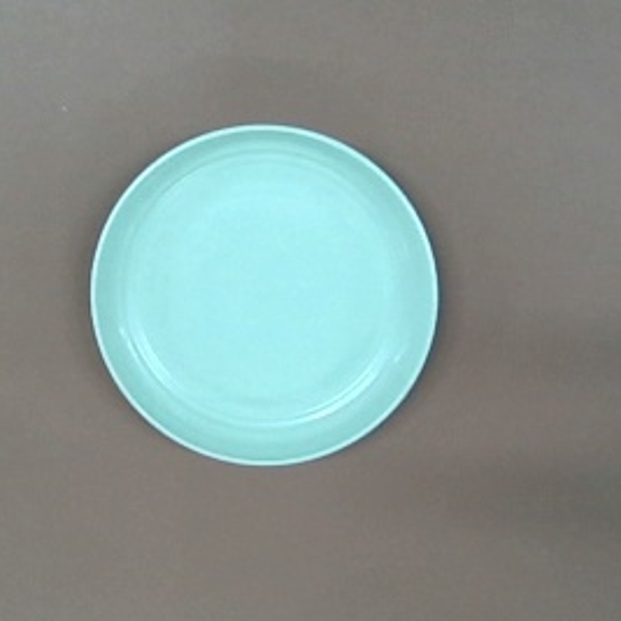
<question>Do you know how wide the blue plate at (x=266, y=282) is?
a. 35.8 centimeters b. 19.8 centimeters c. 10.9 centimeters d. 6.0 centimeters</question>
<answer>b. 19.8 centimeters</answer>
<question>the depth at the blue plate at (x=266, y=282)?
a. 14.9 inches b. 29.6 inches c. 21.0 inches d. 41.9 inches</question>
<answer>c. 21.0 inches</answer>
